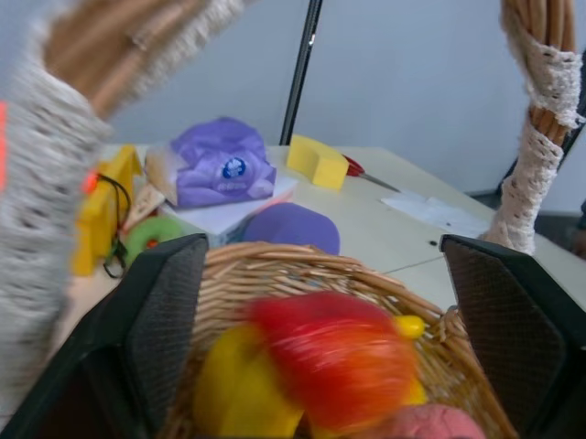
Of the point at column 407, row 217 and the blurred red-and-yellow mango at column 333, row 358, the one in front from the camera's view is the blurred red-and-yellow mango at column 333, row 358.
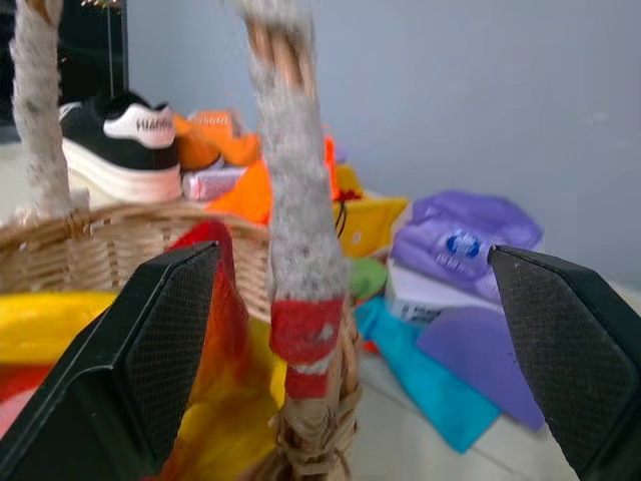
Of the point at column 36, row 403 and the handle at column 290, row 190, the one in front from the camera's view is the point at column 36, row 403.
